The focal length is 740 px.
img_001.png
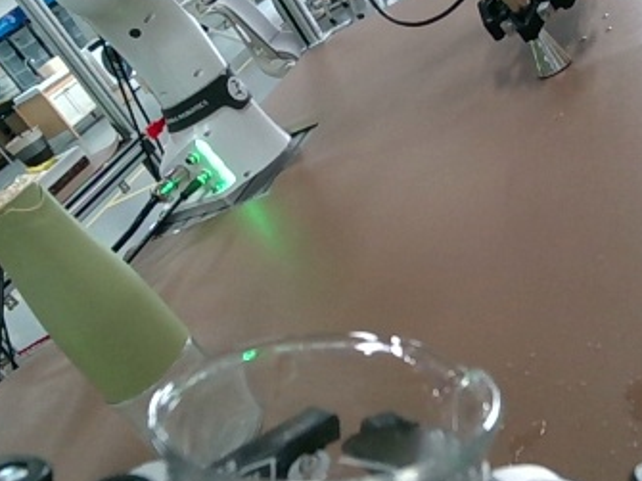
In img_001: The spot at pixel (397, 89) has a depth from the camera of 41.8 inches.
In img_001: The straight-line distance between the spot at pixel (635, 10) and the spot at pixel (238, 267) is 21.2 inches.
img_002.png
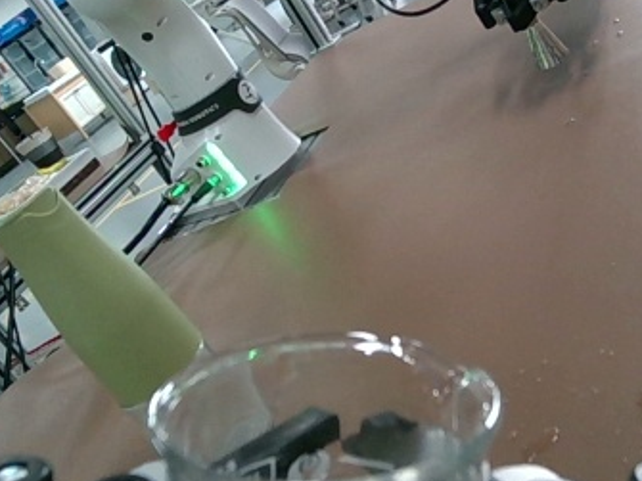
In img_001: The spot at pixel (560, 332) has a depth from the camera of 18.1 inches.
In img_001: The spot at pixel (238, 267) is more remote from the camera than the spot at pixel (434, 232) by 7.7 inches.
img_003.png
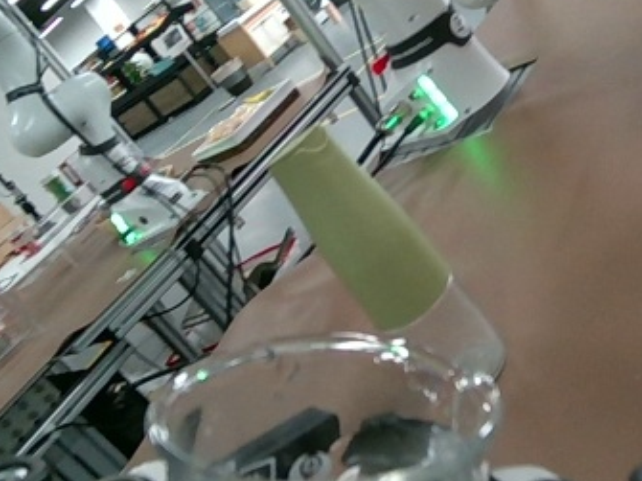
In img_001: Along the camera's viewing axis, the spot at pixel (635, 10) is 31.3 inches out.
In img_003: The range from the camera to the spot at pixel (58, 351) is 59.9 inches.
